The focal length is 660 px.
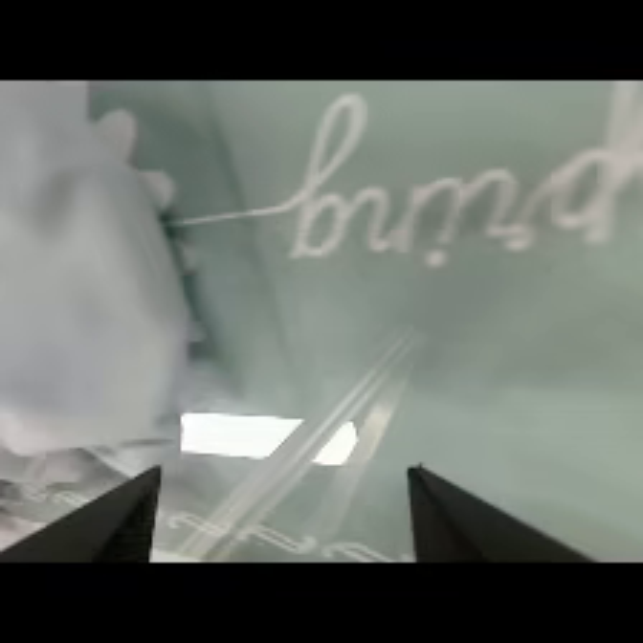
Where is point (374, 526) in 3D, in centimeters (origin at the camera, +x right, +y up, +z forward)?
(3.2, -5.8, 22.3)

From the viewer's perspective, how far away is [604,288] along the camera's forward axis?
0.489 feet

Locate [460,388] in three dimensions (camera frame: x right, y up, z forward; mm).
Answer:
(50, -9, 181)

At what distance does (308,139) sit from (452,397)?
0.263ft

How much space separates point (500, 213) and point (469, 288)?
21mm

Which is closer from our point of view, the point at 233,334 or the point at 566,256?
the point at 566,256

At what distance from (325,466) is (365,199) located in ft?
0.308

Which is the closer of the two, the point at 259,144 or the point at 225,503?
the point at 259,144

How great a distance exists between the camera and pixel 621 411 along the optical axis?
159mm

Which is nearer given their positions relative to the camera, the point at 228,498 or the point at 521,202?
the point at 521,202

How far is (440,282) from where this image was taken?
0.170 m

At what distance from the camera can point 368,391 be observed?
19.8 cm

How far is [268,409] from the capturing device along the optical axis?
0.224m

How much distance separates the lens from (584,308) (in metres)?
0.154

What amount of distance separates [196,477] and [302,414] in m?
0.068

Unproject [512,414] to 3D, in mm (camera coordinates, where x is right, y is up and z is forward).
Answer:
(63, -15, 177)

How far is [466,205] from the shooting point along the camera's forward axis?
15.6 cm

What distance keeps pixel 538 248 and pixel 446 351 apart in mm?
38

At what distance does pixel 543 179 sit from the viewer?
14.4 cm

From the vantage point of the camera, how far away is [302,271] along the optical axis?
19.1 centimetres

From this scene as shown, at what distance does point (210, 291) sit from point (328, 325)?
0.139ft
